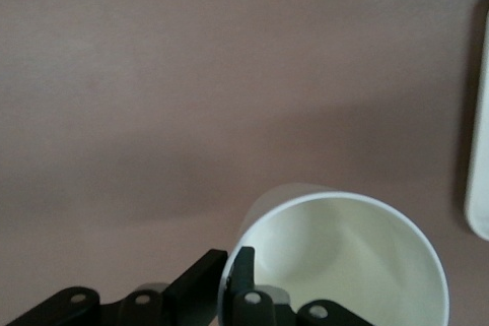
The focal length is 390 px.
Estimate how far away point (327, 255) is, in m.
0.21
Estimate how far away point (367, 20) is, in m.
0.31
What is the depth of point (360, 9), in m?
0.31
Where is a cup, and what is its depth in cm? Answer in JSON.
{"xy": [338, 246], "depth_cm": 21.1}
